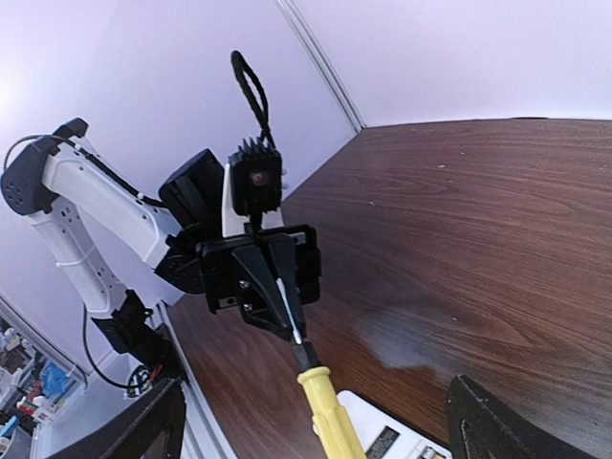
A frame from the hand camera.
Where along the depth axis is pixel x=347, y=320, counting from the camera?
The depth is 38.4 cm.
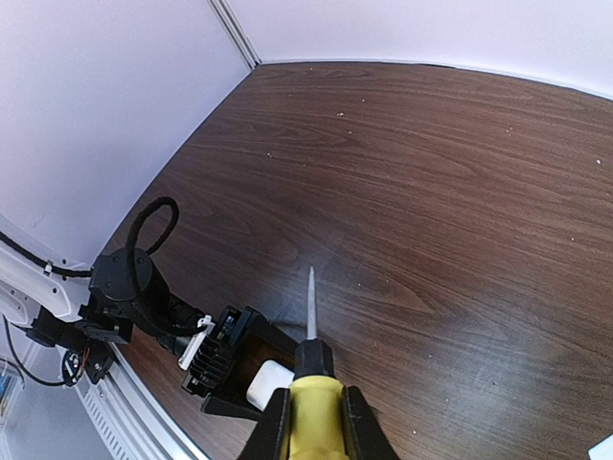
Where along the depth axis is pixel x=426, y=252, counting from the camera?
The depth is 34.5 cm.
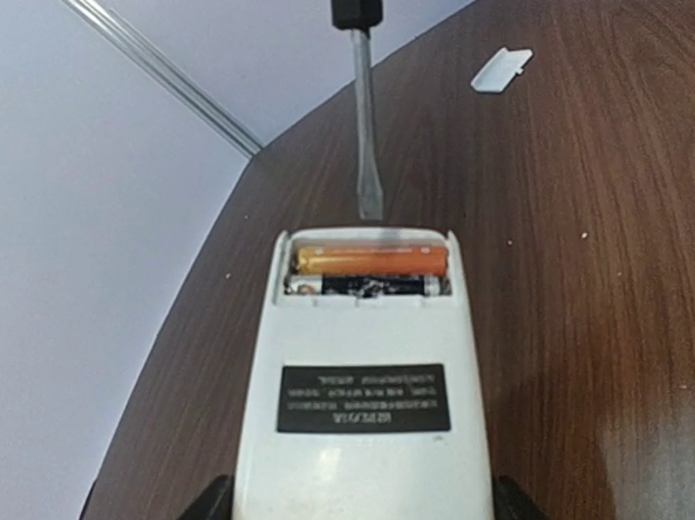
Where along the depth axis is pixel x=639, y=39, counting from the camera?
The depth is 24.1 cm.
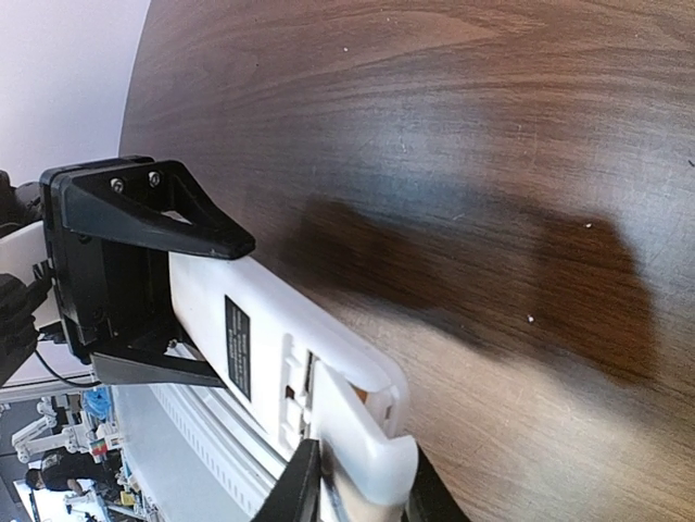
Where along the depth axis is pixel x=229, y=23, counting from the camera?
The depth is 27.5 cm.
